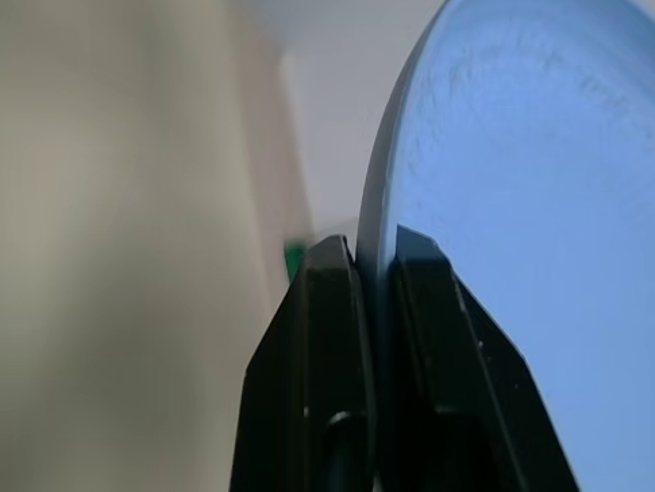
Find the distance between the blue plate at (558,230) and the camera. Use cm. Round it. 16cm or so.
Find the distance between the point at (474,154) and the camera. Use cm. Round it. 14cm from the camera.
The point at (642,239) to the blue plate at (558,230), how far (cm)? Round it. Straight line: 5cm.
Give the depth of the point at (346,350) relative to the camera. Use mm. That's 65mm.
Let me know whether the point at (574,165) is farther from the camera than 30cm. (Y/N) N.
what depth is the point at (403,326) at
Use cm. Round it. Depth: 7cm.
